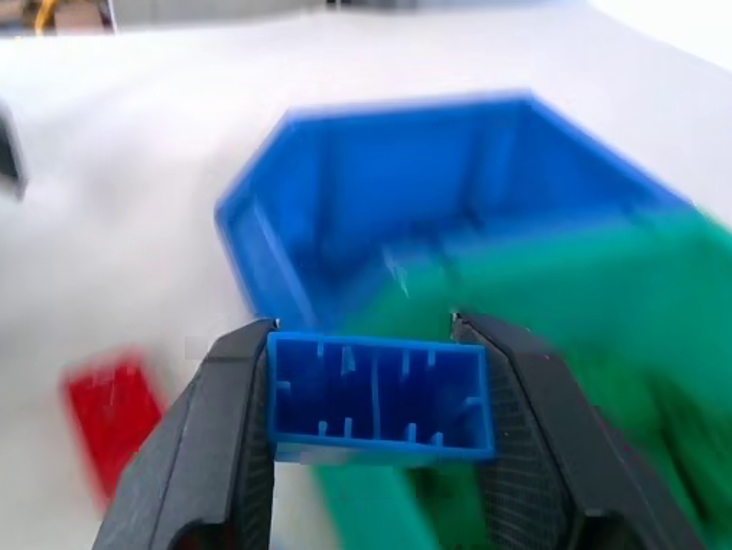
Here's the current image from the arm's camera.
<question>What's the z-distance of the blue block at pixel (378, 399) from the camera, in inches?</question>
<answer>3.3 inches.</answer>
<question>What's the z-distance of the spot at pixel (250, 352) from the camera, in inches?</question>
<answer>3.2 inches.</answer>
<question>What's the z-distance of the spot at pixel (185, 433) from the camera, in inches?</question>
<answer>2.6 inches.</answer>
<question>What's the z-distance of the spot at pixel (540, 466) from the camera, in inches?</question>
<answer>2.5 inches.</answer>
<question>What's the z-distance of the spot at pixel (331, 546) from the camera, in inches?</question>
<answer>7.8 inches.</answer>
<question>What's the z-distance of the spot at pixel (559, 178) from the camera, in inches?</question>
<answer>12.4 inches.</answer>
